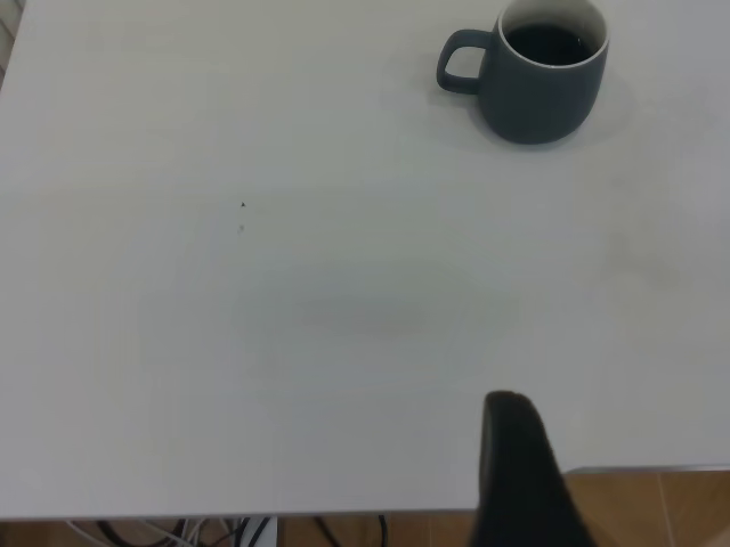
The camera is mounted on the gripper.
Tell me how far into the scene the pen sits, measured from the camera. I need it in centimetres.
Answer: not in view
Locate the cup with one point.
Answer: (542, 73)
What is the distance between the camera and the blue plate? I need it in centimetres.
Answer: not found
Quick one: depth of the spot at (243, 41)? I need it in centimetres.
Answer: 62.2 cm
